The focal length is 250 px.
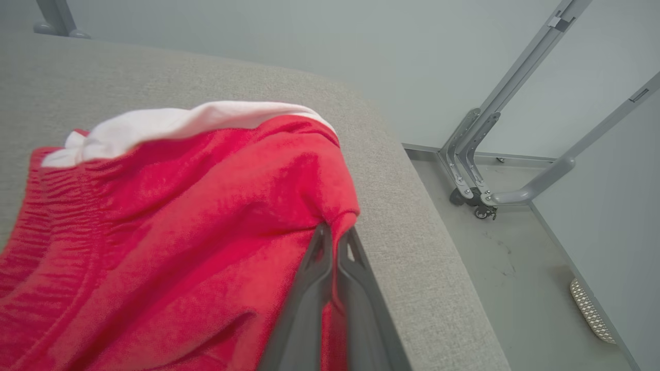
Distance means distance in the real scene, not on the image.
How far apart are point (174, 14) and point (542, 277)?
110.1 centimetres

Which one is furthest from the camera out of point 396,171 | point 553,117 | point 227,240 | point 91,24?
point 553,117

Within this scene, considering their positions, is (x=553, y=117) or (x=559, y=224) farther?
(x=553, y=117)

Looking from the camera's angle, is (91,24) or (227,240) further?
(91,24)

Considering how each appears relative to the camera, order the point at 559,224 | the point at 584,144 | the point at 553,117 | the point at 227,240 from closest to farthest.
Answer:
the point at 227,240, the point at 584,144, the point at 559,224, the point at 553,117

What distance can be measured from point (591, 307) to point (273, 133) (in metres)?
0.968

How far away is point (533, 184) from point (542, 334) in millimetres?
408

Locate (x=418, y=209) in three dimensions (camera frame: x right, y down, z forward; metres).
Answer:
(0.079, 0.003, 0.227)

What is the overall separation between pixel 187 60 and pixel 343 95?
0.180m

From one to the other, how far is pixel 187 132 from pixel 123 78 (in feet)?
0.514

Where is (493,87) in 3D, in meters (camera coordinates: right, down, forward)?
(0.442, -0.323, 0.675)

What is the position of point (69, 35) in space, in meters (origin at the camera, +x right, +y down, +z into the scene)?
(-0.513, -0.338, 0.467)

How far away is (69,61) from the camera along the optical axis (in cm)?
21.3

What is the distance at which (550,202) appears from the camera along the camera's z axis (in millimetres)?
693

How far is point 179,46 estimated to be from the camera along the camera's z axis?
50.8 cm

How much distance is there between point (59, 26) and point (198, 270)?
0.691 m

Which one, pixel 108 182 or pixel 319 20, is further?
pixel 319 20

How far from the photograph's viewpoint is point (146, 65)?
9.50 inches

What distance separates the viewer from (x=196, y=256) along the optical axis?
0.353ft

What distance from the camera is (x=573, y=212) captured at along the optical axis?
0.643 metres

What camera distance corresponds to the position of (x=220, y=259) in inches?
4.40

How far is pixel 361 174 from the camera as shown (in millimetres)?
225

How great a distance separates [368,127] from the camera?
0.288 meters
